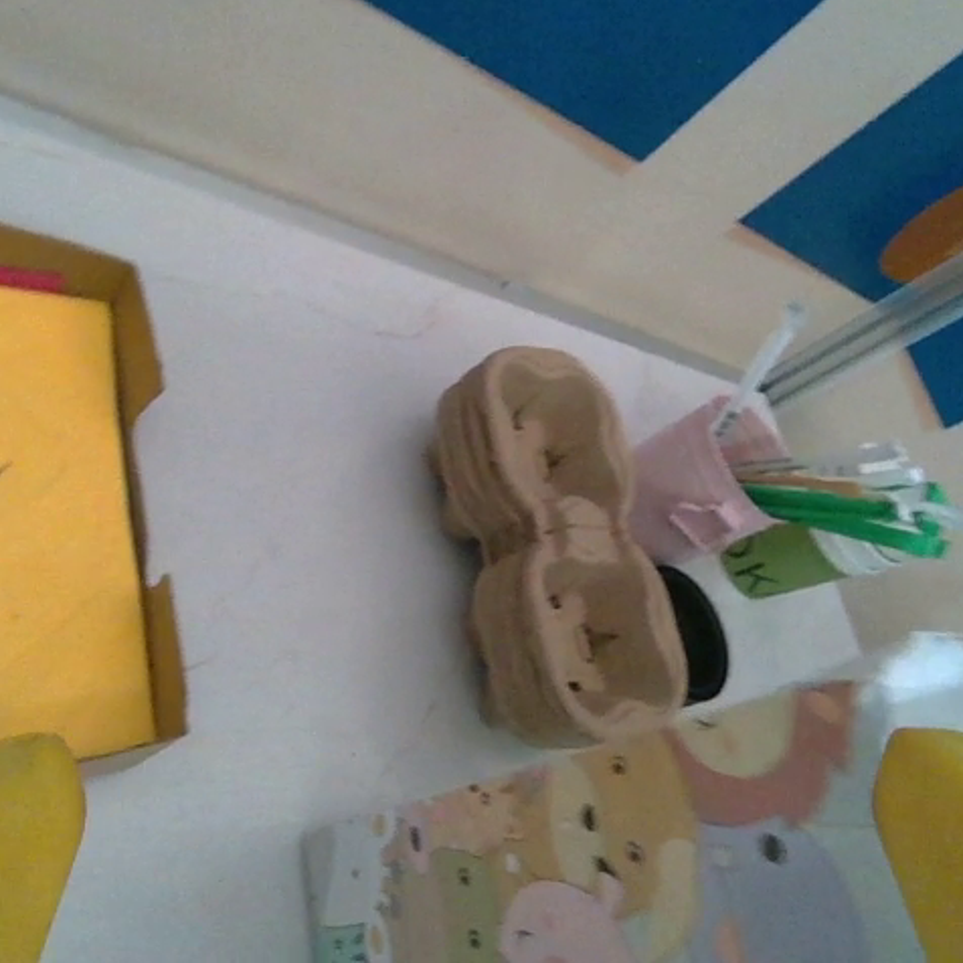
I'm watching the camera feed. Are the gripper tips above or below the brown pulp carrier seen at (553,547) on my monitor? below
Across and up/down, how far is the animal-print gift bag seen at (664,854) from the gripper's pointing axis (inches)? right 1.9 and down 3.9
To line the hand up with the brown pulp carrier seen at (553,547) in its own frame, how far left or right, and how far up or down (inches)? right 1.7 and down 5.5
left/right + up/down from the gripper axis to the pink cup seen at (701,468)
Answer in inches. right 5.6 and down 5.4
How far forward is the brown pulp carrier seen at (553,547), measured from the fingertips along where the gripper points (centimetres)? 28.9
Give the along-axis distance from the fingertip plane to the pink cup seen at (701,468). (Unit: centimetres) 37.7
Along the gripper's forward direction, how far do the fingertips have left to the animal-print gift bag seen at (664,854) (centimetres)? 6.8
